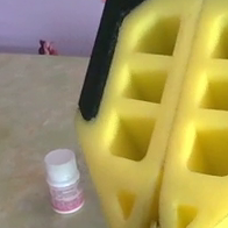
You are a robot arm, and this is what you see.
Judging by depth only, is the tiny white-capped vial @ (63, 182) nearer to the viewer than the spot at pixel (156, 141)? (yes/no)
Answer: no
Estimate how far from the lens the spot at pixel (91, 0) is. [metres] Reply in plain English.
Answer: Looking through the camera, the spot at pixel (91, 0) is about 0.748 m away.
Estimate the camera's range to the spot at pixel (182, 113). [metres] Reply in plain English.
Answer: The z-distance from the camera to the spot at pixel (182, 113) is 0.095 m.
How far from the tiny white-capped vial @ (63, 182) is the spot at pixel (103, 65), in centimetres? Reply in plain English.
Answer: Measured point to point, the spot at pixel (103, 65) and the tiny white-capped vial @ (63, 182) are 28.6 cm apart.
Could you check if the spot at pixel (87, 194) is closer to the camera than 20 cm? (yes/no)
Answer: no
